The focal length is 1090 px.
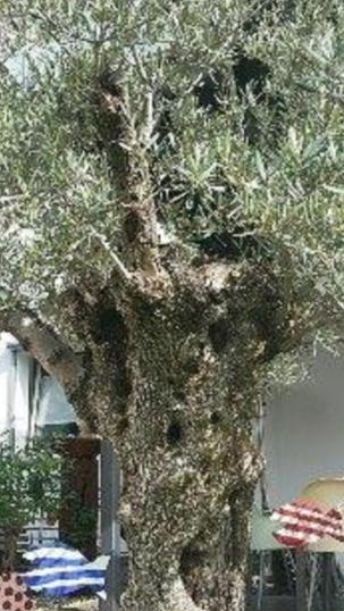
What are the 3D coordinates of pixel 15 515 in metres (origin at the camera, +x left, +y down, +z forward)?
(1.65, 2.20, 11.33)

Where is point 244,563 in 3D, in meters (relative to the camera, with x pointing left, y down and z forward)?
(-0.33, 1.17, 4.86)

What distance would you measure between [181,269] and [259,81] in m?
1.48

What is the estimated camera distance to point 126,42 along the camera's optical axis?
168 inches

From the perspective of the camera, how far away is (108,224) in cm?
427

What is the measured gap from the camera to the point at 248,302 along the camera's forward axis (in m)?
4.70

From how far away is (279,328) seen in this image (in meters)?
4.78

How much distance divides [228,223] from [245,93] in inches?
35.7

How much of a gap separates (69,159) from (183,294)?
0.74 metres

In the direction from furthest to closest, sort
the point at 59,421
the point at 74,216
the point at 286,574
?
the point at 59,421 → the point at 286,574 → the point at 74,216

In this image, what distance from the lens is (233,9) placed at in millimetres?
4570

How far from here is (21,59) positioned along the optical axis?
16.5 feet

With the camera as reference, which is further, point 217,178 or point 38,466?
point 38,466

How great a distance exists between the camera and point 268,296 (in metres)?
4.72

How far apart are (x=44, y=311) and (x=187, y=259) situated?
2.84ft

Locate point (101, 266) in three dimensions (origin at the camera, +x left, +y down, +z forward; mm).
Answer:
(286, -158, 4436)

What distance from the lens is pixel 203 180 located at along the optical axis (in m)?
4.02

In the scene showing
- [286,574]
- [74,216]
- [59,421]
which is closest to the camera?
[74,216]

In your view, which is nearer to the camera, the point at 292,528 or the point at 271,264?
the point at 271,264

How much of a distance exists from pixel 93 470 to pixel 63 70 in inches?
319

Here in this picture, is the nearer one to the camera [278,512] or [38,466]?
[278,512]

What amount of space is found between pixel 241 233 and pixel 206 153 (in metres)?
0.60

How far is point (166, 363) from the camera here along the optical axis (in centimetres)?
459
